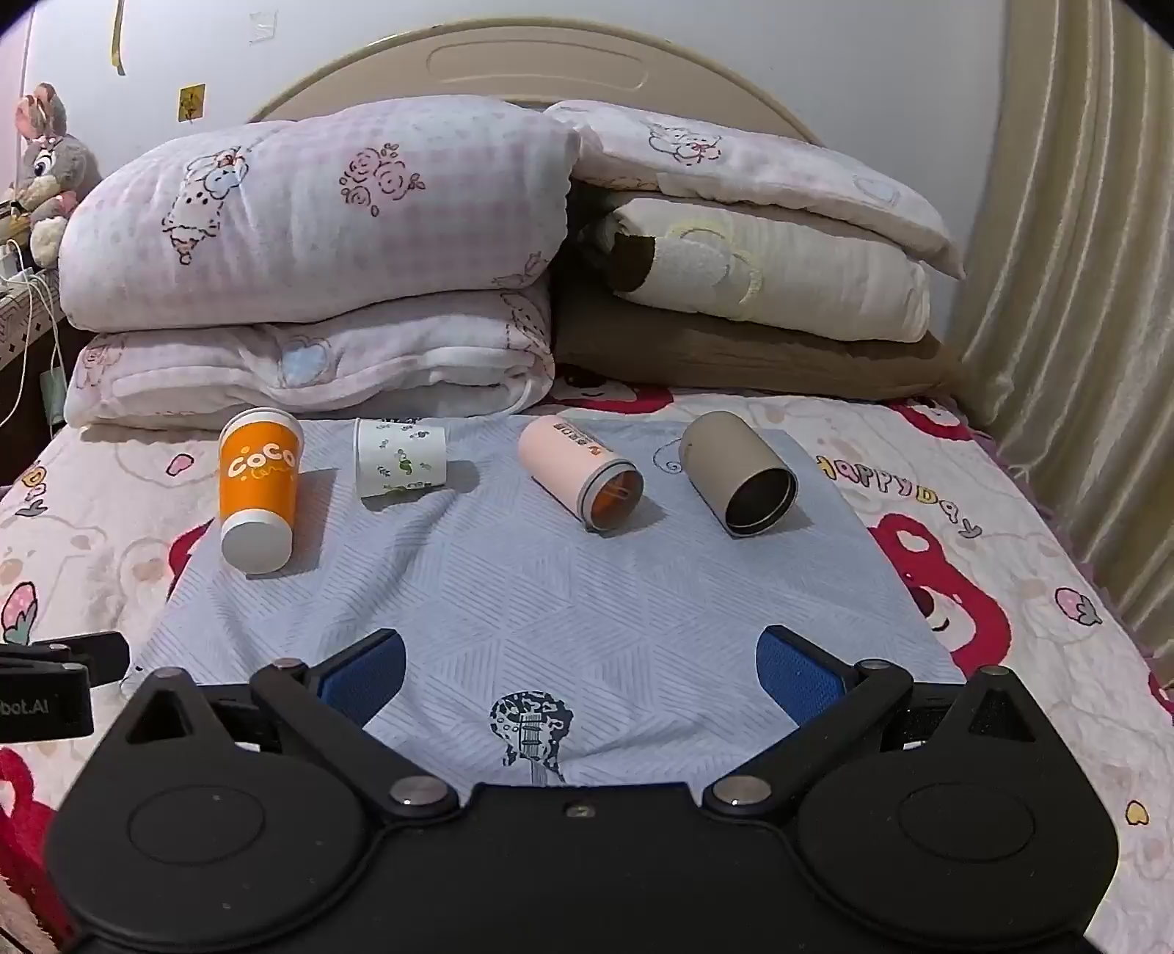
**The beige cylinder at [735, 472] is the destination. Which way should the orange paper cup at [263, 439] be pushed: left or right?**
right

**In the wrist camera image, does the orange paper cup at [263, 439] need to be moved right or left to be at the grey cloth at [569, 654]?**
right

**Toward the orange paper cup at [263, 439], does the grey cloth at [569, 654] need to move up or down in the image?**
up

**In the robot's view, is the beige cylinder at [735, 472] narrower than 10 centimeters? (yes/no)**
Yes.

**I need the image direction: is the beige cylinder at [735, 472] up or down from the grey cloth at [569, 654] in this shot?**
up

